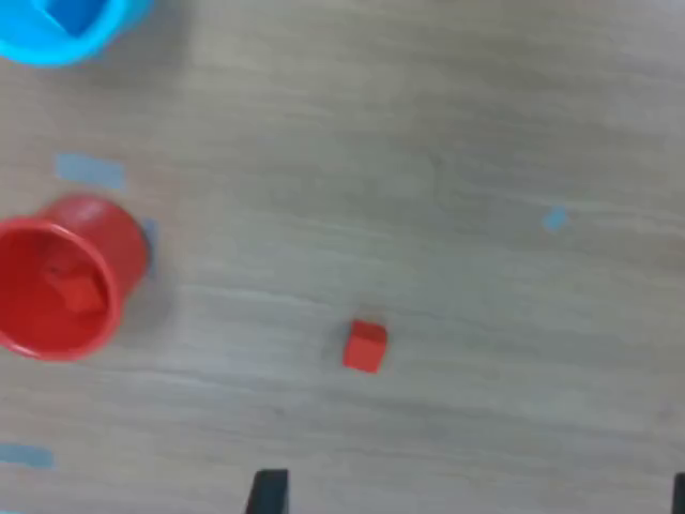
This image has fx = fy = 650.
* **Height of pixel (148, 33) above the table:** 0.0 inches
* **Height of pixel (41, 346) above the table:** 2.8 inches
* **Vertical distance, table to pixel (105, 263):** 2.9 inches
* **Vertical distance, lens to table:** 16.1 inches
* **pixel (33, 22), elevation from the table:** 1.1 inches
